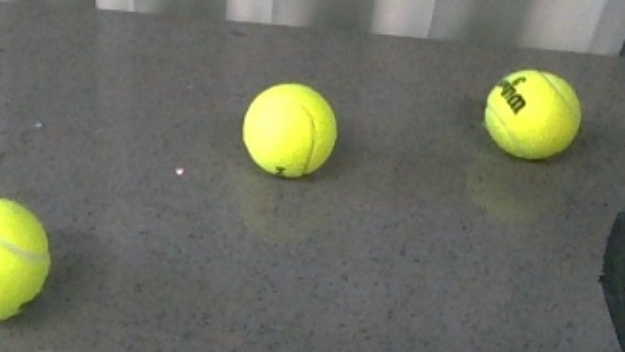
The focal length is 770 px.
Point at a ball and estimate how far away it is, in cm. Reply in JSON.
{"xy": [287, 123], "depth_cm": 53.0}
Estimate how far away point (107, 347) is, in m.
0.418
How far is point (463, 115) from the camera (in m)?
0.646
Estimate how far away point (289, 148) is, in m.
0.531
